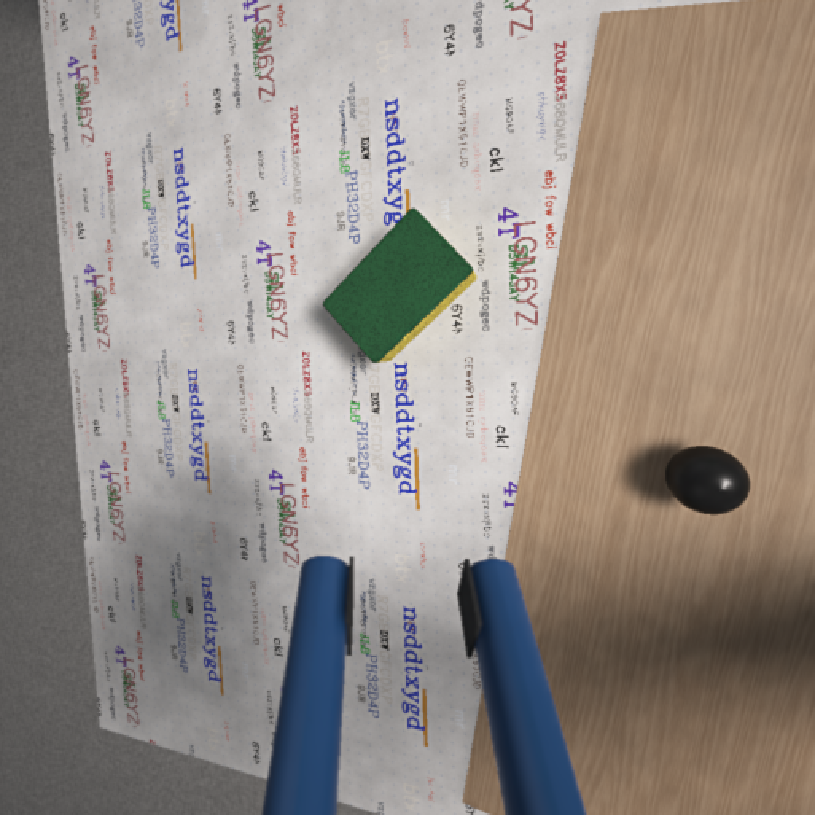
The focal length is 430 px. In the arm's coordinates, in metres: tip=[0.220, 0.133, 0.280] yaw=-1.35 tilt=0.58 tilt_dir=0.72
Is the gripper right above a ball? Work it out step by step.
Ball: pixel (707, 479)
Spot straight below the gripper: (473, 427)
Offset right in the image ~ 0.131 m
Offset up in the image ~ -0.013 m
Image right, in the arm's axes = (cos(yaw), sin(yaw)) = (cos(-1.35), sin(-1.35)) = (0.219, -0.976)
Image up, in the arm's axes = (-sin(yaw), cos(yaw)) = (0.976, 0.219)
Move = offset right * image right + offset up * image up = 0.131 * (0.219, -0.976) + (-0.013) * (0.976, 0.219) = (0.016, -0.131) m
Target = tip + move = (0.220, 0.133) + (0.016, -0.131) = (0.236, 0.002) m
Length of the move = sqrt(0.016**2 + (-0.131)**2) = 0.132 m
Lined up (within 0.02 m)? 0.132 >= 0.02, so no
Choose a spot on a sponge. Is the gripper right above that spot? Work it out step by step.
Sponge: pixel (400, 288)
Spot straight below the gripper: (473, 427)
Offset right in the image ~ -0.047 m
Offset up in the image ~ 0.097 m
Image right, in the arm's axes = (cos(yaw), sin(yaw)) = (cos(-1.35), sin(-1.35)) = (0.219, -0.976)
Image up, in the arm's axes = (-sin(yaw), cos(yaw)) = (0.976, 0.219)
Move = offset right * image right + offset up * image up = -0.047 * (0.219, -0.976) + 0.097 * (0.976, 0.219) = (0.084, 0.067) m
Target = tip + move = (0.220, 0.133) + (0.084, 0.067) = (0.304, 0.200) m
Length of the move = sqrt(0.084**2 + 0.067**2) = 0.107 m
Lined up (within 0.02 m)? 0.107 >= 0.02, so no
